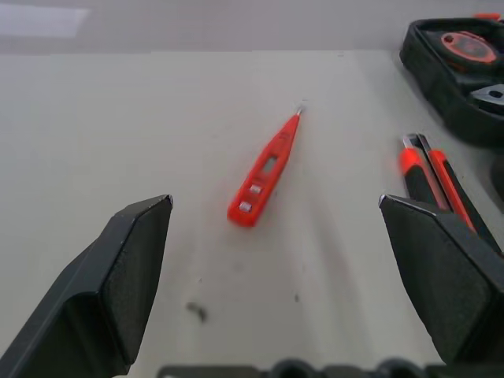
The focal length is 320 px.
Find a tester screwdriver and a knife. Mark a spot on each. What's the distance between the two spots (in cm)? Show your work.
Tester screwdriver: pixel (265, 172), depth: about 19.5 cm
Knife: pixel (429, 177), depth: about 19.7 cm
Difference in the image plane: about 10.4 cm
Depth difference = 19.7 - 19.5 = 0.2 cm
Distance = sqrt(difference in the image plane^2 + depth difference^2) = sqrt(10.4^2 + 0.2^2) = 10.4 cm
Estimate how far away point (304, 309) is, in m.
0.155
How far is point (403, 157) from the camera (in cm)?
21.5
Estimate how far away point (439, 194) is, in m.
0.189
